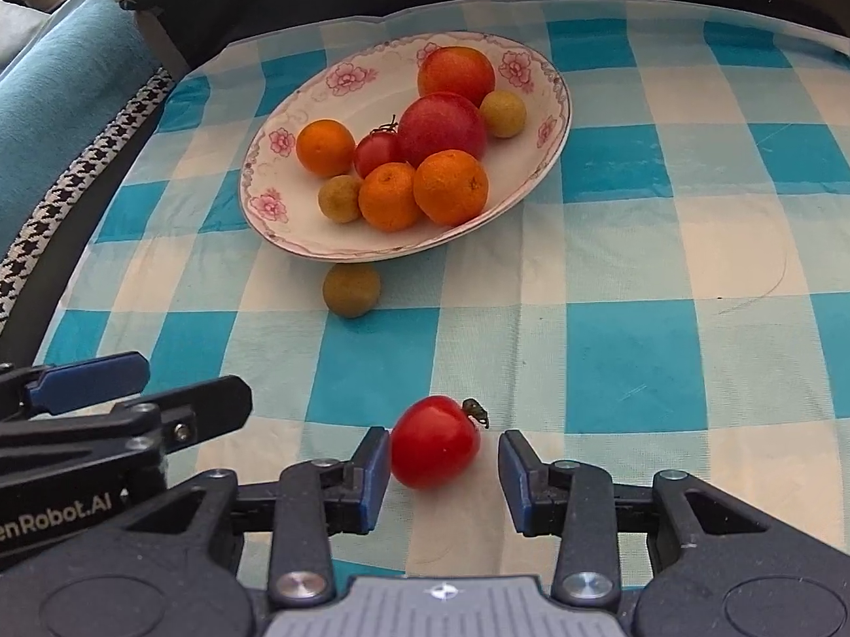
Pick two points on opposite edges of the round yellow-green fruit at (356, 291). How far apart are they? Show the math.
True size ≈ 2.8 cm
Edges: (322, 291), (381, 291)
Size in pixels = 381 - 322 = 59 px
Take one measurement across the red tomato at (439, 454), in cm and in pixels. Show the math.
True size ≈ 3.0 cm
Edges: (439, 395), (439, 487)
Size in pixels = 487 - 395 = 92 px
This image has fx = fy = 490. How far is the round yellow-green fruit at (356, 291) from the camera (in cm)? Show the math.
Distance from the camera = focal length · true size / size in pixels = 490 · 2.8 / 59 = 23.3 cm
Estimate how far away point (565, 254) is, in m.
0.216
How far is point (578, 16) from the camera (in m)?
0.273
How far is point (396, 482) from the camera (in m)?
0.187
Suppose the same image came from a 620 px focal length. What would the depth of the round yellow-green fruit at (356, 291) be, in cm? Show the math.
Distance from the camera = focal length · true size / size in pixels = 620 · 2.8 / 59 = 29.4 cm
